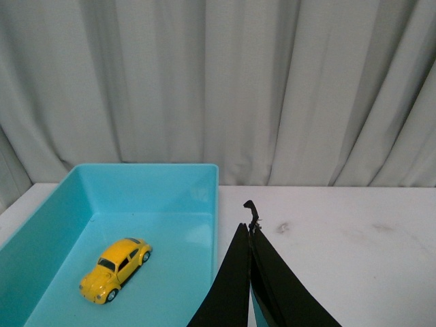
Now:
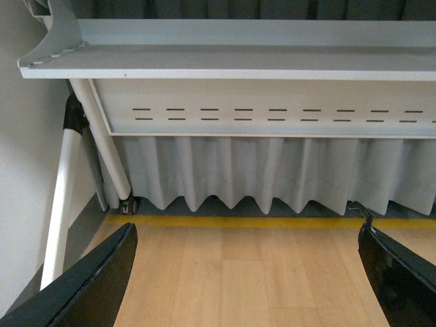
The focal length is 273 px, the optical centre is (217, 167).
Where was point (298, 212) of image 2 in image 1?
hidden
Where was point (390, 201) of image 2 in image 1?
hidden
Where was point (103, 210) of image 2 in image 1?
hidden
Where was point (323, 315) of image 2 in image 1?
out of view
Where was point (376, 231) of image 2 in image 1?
on the gripper
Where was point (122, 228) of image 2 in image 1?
on the gripper
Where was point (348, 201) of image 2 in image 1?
hidden
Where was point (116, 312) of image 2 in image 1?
on the gripper
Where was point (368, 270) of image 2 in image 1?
on the gripper
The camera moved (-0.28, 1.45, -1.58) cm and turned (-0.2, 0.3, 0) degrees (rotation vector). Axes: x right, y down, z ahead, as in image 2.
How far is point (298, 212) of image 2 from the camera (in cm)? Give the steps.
Same point in image 1: hidden, so can't triangulate
Estimated depth: about 90.0 cm
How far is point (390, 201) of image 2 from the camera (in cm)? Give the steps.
Same point in image 1: hidden, so can't triangulate
Estimated depth: about 94.5 cm
